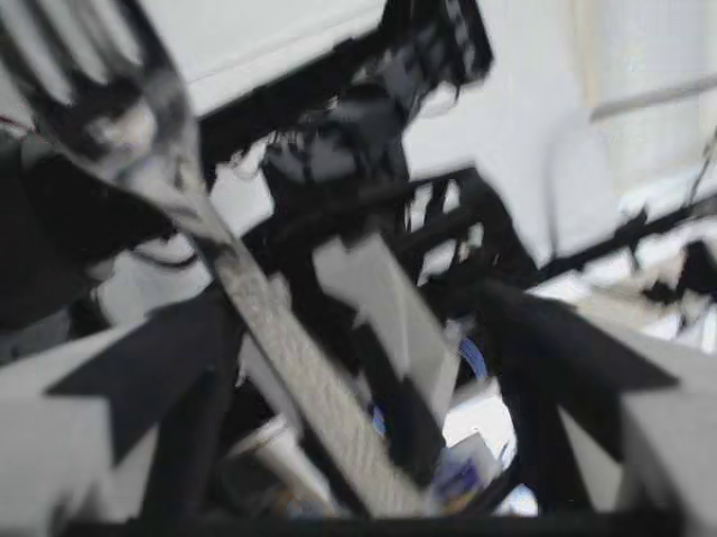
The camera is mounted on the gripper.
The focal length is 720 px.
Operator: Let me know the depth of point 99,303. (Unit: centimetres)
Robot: Approximately 68.0 cm.
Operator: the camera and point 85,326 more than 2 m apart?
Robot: Nope
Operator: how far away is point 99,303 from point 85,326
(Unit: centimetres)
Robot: It's about 3.2 cm.
